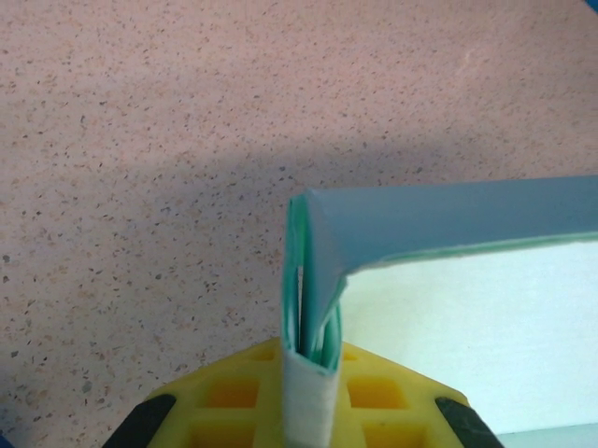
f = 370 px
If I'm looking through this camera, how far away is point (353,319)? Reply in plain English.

The range from the camera to point (353,319) is 9.5 centimetres.

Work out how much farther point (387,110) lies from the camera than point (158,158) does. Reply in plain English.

Point (387,110) is farther from the camera than point (158,158) by 6.6 centimetres.

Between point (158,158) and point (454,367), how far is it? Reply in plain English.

Point (158,158) lies at a distance from point (454,367) of about 21.2 centimetres.

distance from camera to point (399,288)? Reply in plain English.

In this image, the depth of point (399,288) is roughly 9.2 centimetres.

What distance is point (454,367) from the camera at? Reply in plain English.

In camera coordinates, point (454,367) has a depth of 11.0 centimetres.

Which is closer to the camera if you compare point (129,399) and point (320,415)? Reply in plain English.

Comparing how far point (129,399) and point (320,415) are from the camera, the nearer is point (320,415).

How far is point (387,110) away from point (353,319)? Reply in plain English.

Point (387,110) and point (353,319) are 25.3 centimetres apart.

